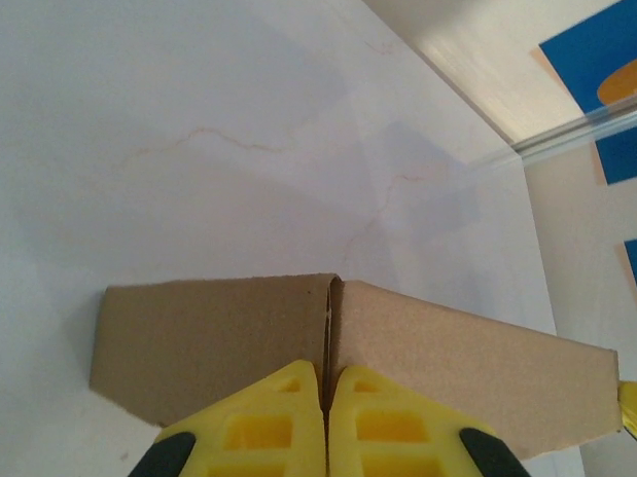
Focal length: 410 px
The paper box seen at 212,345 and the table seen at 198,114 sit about two hundred five millimetres from each other.
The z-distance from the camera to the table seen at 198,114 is two hundred eighty-two millimetres.
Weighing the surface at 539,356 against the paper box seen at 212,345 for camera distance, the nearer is the paper box seen at 212,345.
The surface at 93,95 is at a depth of two hundred thirty-two millimetres.
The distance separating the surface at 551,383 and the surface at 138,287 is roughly one hundred eighty-five millimetres.
